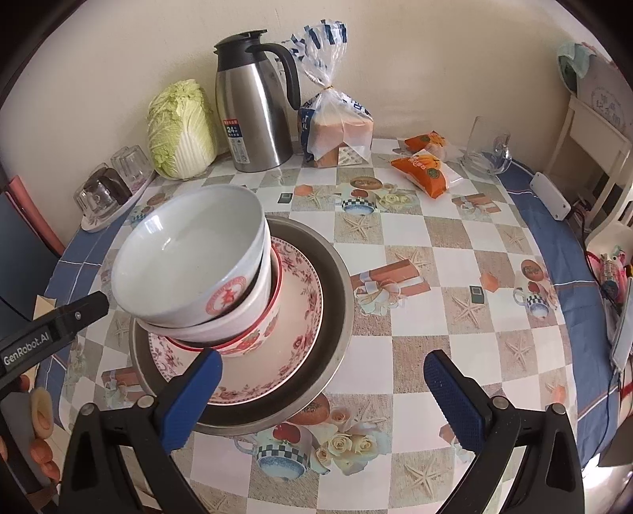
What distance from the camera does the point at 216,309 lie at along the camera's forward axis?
118mm

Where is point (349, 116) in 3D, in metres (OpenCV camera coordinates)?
(0.045, -0.258, 0.320)

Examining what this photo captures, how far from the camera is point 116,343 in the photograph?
24.4 cm

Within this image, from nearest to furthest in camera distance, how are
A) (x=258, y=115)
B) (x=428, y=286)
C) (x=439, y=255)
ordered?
(x=428, y=286) → (x=439, y=255) → (x=258, y=115)

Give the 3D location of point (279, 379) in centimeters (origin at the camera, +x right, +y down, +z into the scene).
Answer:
(-3.1, 7.6, 17.1)

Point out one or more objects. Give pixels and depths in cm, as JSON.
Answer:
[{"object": "round desk", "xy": [435, 245], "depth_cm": 29.5}, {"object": "steel basin", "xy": [336, 285], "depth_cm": 21.3}]

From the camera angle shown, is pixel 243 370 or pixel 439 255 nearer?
pixel 243 370

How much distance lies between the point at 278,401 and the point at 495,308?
0.263 metres

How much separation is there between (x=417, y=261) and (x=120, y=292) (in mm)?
299

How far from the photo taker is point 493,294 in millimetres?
251

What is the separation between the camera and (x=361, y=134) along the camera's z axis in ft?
1.117

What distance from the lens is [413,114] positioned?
1.357ft

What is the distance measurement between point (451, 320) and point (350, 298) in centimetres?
13.1

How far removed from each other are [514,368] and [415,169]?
32.1cm

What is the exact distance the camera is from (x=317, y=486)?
161 mm

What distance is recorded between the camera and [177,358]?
19.3cm

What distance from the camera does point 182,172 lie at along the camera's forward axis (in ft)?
1.285

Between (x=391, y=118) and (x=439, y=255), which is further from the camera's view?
(x=391, y=118)
